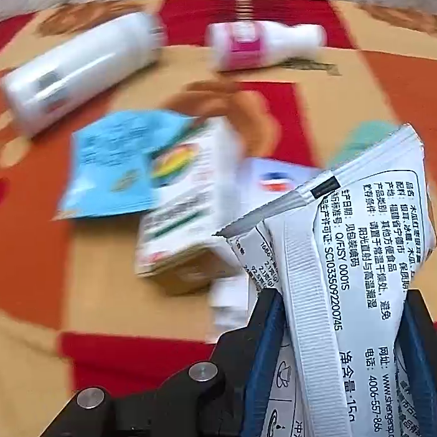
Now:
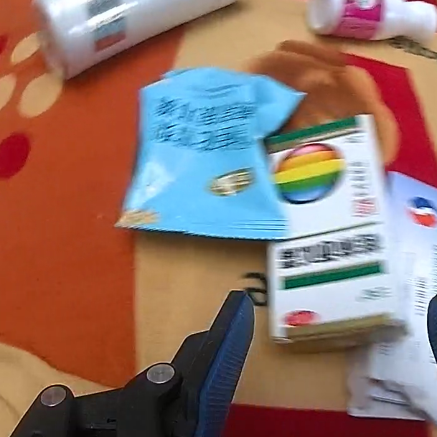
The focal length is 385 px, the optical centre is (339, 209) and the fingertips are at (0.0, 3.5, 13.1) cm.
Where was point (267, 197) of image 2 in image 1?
[145, 184]
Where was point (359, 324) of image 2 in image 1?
[189, 252]
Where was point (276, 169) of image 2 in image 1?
[158, 167]
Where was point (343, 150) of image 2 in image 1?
[200, 144]
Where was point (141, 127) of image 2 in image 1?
[74, 158]
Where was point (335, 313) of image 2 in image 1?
[176, 248]
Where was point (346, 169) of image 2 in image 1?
[198, 156]
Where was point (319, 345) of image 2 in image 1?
[181, 280]
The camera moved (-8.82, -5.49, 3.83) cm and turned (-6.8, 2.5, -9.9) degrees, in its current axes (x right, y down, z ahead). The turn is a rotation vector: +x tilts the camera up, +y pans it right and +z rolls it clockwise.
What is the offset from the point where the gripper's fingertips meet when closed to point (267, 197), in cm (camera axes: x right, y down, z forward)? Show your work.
Match in image 1: (145, 184)
Lens distortion: too large to triangulate
Estimated depth ≈ 16.3 cm
Right of the camera = (x − centre x) × depth ÷ focal length = (267 − 339) × 16.3 ÷ 385 = -3.0 cm
Down from the camera = (y − centre y) × depth ÷ focal length = (197 − 209) × 16.3 ÷ 385 = -0.5 cm
From the fingertips = (right, down, depth) − fingertips = (-3.0, -0.5, 16.3) − (0.0, 3.5, 13.1) = (-3.0, -4.0, 3.2) cm
Would closing now pinch that exact spot? no
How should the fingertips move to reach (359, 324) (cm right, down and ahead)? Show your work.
Match in image 1: (189, 252)
Lens distortion: significant, but it mostly cancels in the depth
Corrected for the turn = (189, 252) rotated by (6.8, -2.5, 9.9) degrees = (168, 178)
Disparity in x = 168 − 359 = -191 px
Pixels from centre = 168 − 339 = -171 px
Depth = (focal length × move right − pixels from centre × move ahead) ÷ disparity = (385 × (-8.82) − (-171) × 3.83) ÷ (-191) = (-3395.7 − (-654.93)) ÷ (-191) = -2740.77 ÷ (-191) = 14.3 cm
Right of the camera = (x − centre x) × depth ÷ focal length = (359 − 339) × 14.3 ÷ 385 = 0.7 cm
Down from the camera = (y − centre y) × depth ÷ focal length = (324 − 209) × 14.3 ÷ 385 = 4.3 cm
From the fingertips = (right, down, depth) − fingertips = (0.7, 4.3, 14.3) − (0.0, 3.5, 13.1) = (0.7, 0.8, 1.2) cm
Would closing now pinch that exact spot? maybe
